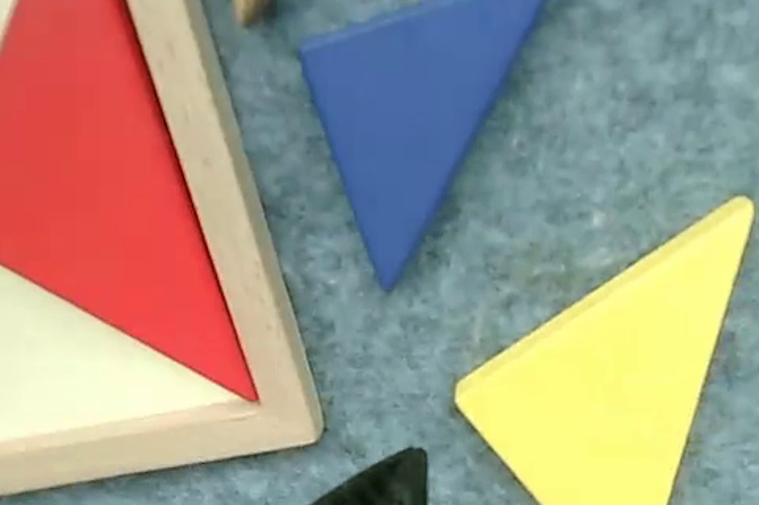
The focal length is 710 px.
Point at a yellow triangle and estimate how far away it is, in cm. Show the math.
Pixel: (621, 392)
Edges: (508, 348), (698, 405)
Size in the image = sqrt((698 - 508)**2 + (405 - 348)**2) = 198 px
Real size ~ 4.0 cm
Depth = focal length * real size / size in the image = 710 * 4.0 / 198 = 14.3 cm
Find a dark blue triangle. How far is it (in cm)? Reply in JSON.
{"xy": [414, 103], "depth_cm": 12.4}
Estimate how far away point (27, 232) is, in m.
0.134
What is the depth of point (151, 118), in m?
0.127
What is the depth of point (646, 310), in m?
0.138
